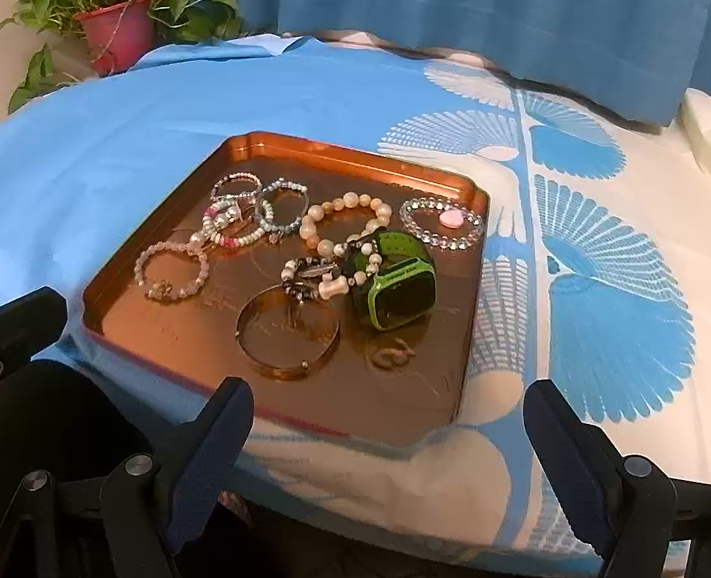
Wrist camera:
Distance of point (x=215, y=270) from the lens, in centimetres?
Depth: 27.2 centimetres.
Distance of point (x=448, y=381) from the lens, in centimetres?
Depth: 22.1 centimetres.
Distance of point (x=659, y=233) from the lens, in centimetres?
Depth: 33.2 centimetres.
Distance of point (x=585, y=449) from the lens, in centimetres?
Depth: 7.3 centimetres.
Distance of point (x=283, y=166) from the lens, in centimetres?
Depth: 36.2 centimetres.
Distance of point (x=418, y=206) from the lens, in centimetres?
Depth: 32.8 centimetres.
